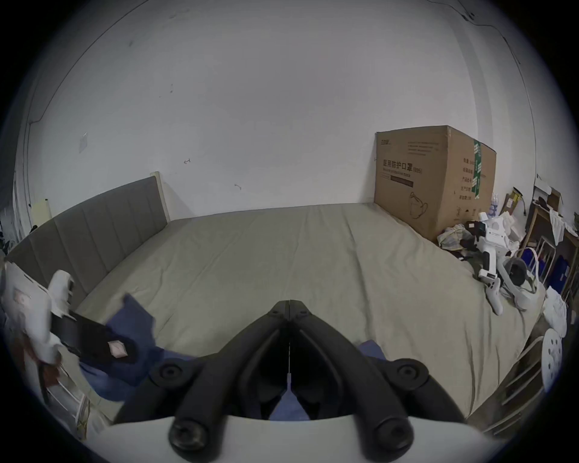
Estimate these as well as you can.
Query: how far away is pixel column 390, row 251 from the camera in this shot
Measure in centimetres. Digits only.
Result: 53.8
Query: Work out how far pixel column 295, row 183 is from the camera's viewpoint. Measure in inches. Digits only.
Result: 41.2
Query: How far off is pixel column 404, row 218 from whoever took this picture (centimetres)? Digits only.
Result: 77.6
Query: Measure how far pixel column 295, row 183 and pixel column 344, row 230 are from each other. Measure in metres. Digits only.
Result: 0.482
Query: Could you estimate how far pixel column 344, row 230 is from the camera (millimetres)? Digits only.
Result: 721
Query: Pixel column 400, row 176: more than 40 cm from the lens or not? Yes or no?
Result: yes
